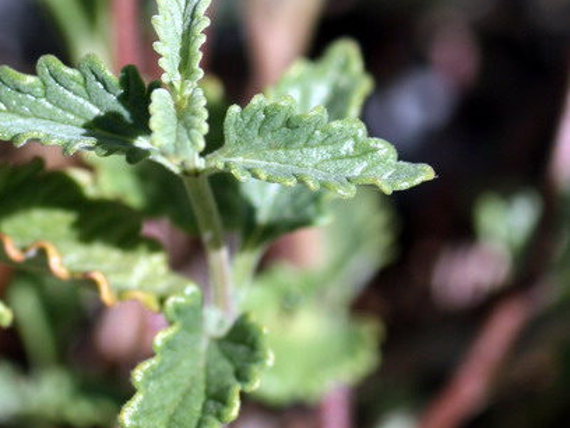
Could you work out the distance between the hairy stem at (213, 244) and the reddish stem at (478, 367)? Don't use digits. eighty-six millimetres
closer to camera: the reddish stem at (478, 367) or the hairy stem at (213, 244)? the hairy stem
